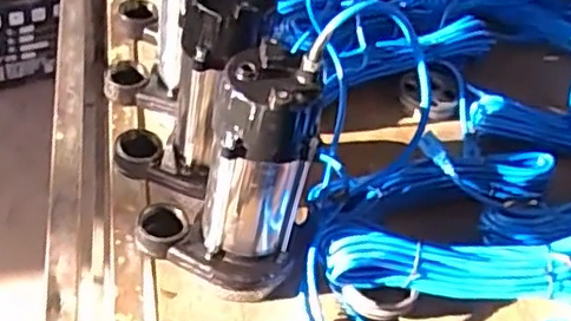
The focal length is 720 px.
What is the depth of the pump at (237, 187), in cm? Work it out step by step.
Edges: (307, 58), (194, 275)
Actual span ~ 23.9 cm
Span in the image = sqrt((307 - 194)**2 + (275 - 58)**2) = 245 px
Depth = focal length * actual span / span in the image = 720 * 23.9 / 245 = 70.2 cm
